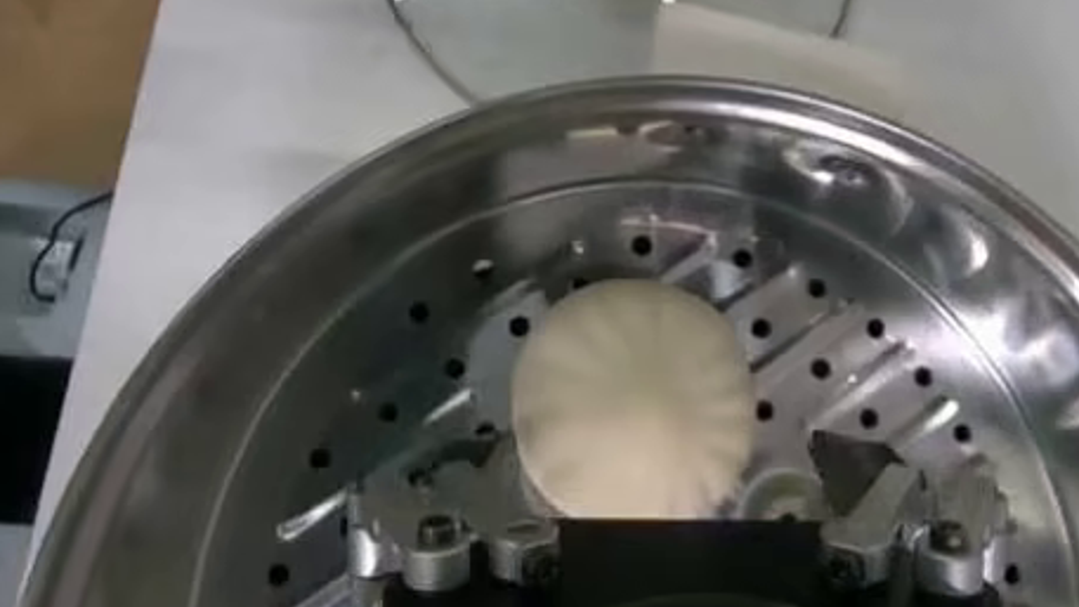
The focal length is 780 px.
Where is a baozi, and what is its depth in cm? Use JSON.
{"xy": [626, 400], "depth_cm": 21.3}
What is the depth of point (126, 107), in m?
1.136
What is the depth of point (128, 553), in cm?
19.0
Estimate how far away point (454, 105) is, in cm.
42.0
